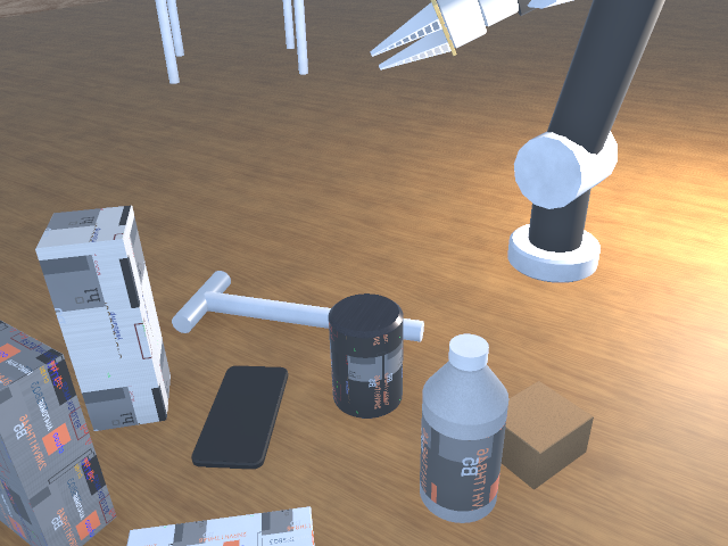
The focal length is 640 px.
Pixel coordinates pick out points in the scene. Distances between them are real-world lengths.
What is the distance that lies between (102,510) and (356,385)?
24.8 cm

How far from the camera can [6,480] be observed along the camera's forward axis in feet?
1.60

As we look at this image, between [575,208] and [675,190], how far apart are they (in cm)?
40.0

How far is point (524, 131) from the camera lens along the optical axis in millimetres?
1425

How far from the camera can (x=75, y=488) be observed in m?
0.51

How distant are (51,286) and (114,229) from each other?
73 mm

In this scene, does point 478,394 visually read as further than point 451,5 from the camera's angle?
No

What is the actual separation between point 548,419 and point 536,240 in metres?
0.36

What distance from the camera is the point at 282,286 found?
0.88m

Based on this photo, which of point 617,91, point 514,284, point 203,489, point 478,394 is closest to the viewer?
point 478,394

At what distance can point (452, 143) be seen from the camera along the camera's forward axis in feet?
4.48

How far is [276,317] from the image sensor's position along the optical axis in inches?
31.37

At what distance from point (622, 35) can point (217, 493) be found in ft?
2.08

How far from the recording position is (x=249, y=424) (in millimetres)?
641

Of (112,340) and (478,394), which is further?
(112,340)

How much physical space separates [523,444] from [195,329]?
1.414ft

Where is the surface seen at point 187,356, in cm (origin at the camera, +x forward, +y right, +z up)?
(75.2, -20.8, -9.8)

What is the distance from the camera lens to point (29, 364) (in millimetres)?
456

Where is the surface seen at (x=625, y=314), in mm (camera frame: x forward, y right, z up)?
(806, 329, -52)

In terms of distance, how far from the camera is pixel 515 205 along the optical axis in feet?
3.58

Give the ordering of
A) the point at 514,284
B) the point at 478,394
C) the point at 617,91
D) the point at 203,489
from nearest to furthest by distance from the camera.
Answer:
the point at 478,394, the point at 203,489, the point at 617,91, the point at 514,284

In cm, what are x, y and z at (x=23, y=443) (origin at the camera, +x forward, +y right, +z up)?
(45.9, -24.4, -12.2)

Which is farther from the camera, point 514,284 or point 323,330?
point 514,284
